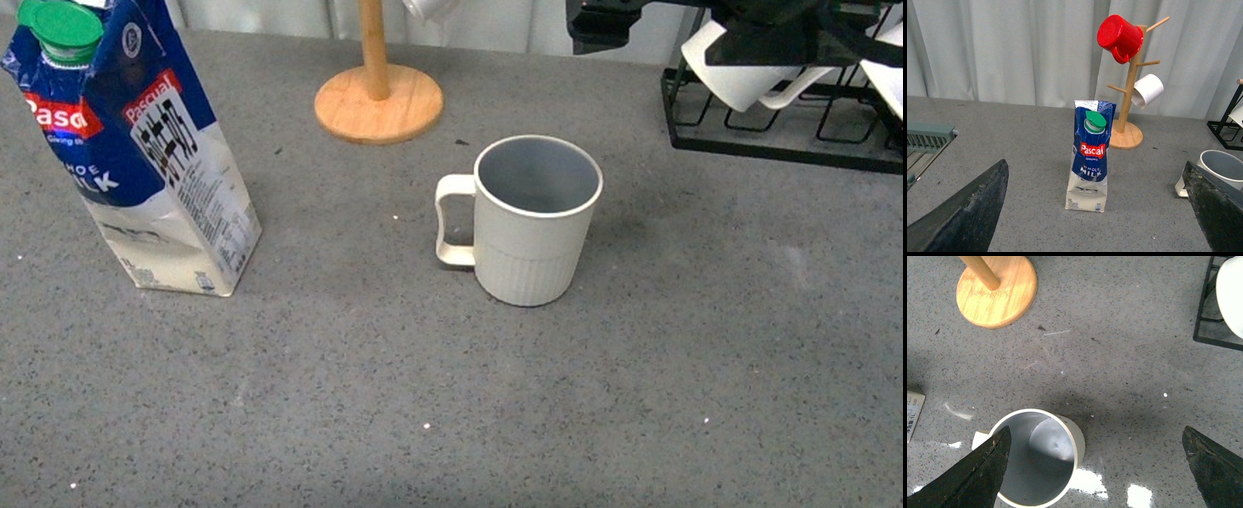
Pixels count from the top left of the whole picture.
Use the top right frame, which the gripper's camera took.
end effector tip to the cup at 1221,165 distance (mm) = 430
